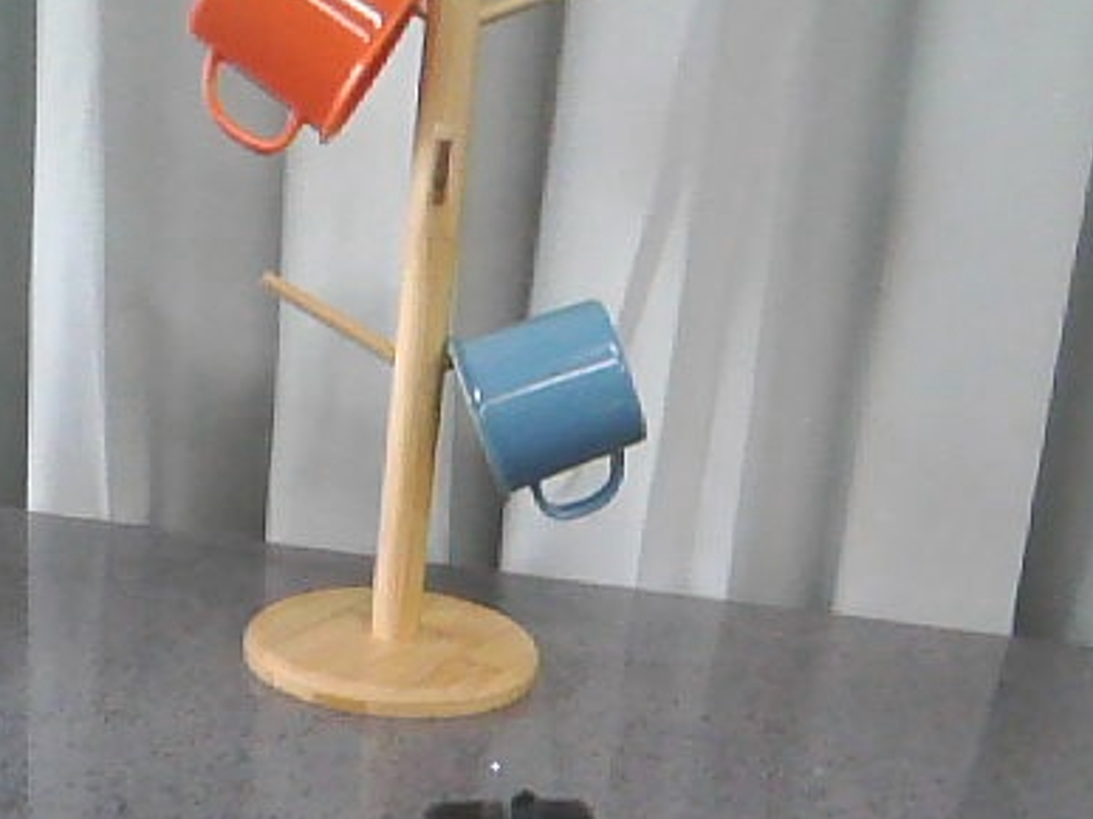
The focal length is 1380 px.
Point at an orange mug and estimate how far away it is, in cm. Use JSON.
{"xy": [300, 7], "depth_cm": 51.6}
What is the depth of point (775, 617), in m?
0.733
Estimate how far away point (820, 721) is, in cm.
60.5
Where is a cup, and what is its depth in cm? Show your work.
Location: (546, 385)
Edges: (480, 440), (632, 389)
Span in the image = sqrt((632 - 480)**2 + (440 - 389)**2) = 160 px
Physical span ~ 6.7 cm
Depth = focal length * physical span / span in the image = 1380 * 6.7 / 160 = 57.8 cm
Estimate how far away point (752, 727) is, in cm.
59.4
